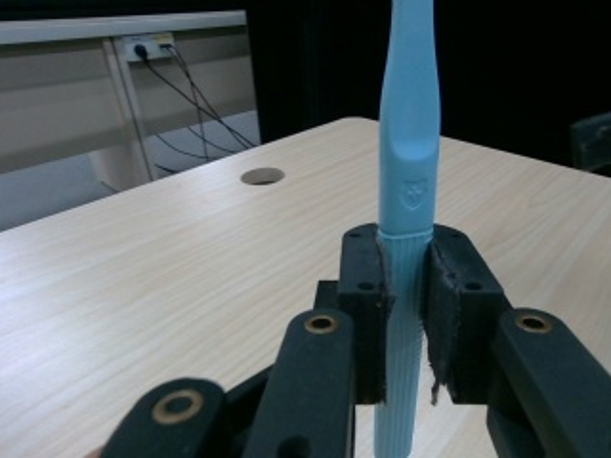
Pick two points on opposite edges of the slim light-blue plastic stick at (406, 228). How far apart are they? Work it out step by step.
True span ≈ 1.0 cm
Edge pixels: (380, 228), (432, 229)
Span in the image = sqrt((432 - 380)^2 + (229 - 228)^2) = 52 px
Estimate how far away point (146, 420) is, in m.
0.053
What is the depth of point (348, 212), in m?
0.397
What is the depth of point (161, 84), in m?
1.500
